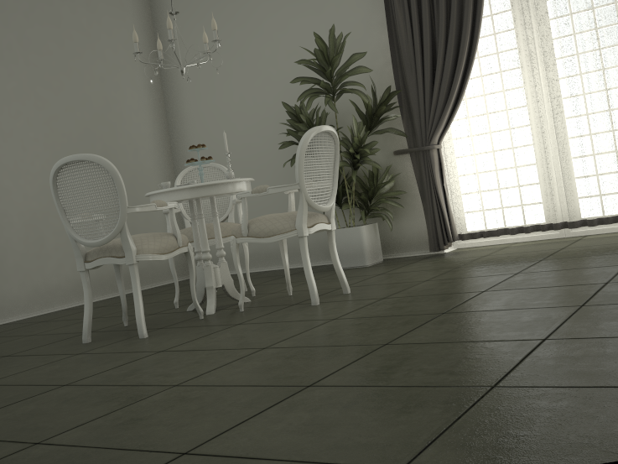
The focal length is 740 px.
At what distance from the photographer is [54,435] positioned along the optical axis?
7.53 feet

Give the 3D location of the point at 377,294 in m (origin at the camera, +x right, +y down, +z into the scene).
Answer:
(0.41, 0.37, 4.47)

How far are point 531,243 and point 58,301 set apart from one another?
4.19 metres

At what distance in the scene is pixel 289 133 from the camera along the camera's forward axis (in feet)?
21.6

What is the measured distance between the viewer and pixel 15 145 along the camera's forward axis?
6466mm

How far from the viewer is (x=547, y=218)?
20.1 feet

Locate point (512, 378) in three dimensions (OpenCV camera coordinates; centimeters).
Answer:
(59, 42, 218)

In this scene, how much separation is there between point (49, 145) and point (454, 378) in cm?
547

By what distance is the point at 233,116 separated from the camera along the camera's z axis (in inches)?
303

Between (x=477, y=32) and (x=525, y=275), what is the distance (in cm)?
254

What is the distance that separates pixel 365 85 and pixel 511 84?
1372mm

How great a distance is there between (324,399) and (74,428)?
2.62 feet

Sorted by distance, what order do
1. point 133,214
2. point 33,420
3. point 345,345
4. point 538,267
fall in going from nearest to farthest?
point 33,420, point 345,345, point 538,267, point 133,214

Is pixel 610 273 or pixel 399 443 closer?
pixel 399 443

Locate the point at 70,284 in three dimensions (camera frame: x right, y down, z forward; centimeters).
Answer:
(-221, 48, 683)

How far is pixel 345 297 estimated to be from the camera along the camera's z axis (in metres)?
4.57

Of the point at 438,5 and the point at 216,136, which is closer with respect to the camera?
the point at 438,5

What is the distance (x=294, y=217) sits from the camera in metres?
4.53

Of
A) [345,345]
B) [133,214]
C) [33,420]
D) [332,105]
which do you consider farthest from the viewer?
[133,214]

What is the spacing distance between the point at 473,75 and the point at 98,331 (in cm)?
372

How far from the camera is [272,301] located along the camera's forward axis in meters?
4.91

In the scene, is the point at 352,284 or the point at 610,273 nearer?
the point at 610,273

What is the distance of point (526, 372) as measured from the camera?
2.23m
